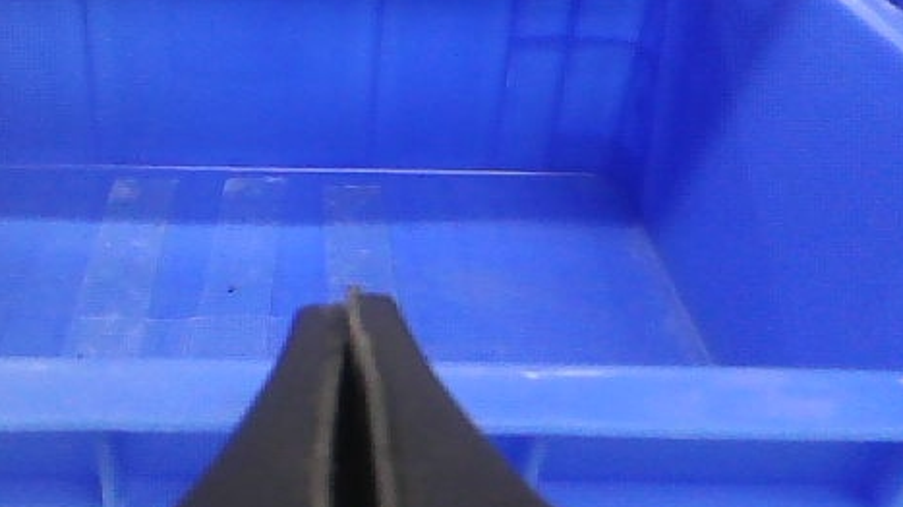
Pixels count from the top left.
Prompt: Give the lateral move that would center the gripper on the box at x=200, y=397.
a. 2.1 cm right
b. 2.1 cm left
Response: b. 2.1 cm left

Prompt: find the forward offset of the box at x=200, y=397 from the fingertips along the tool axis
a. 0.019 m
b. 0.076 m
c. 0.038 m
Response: a. 0.019 m

